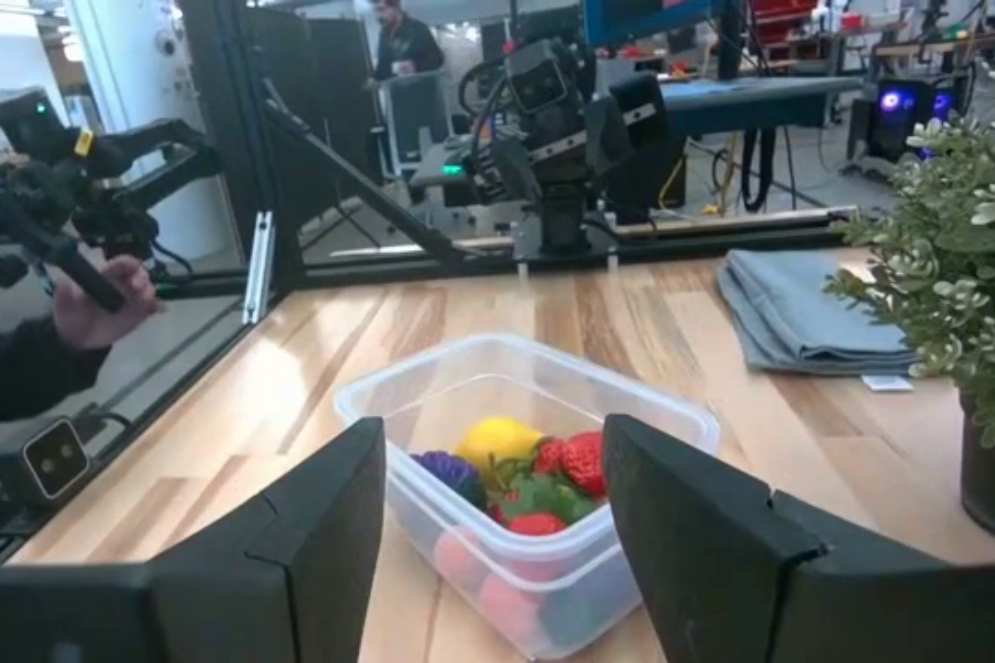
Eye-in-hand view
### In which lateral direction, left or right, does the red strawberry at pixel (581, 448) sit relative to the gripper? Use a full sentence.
The red strawberry at pixel (581, 448) lies to the gripper's right.

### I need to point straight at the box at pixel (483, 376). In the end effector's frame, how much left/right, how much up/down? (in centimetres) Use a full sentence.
The in-plane displacement from the gripper axis to the box at pixel (483, 376) amounts to 1.7 centimetres to the right and 10.0 centimetres down.

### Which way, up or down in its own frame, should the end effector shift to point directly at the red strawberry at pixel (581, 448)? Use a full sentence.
In the tool frame, pointing straight at the red strawberry at pixel (581, 448) requires the gripper to move down.

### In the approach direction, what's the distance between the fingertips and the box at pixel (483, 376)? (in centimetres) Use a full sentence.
Ignoring sideways offset, the box at pixel (483, 376) is ahead of the fingertips along the gripper's pointing direction by 24.8 centimetres.

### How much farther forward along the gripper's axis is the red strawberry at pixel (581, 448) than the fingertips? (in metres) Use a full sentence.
To be level with the red strawberry at pixel (581, 448), the gripper must still advance 0.170 metres.

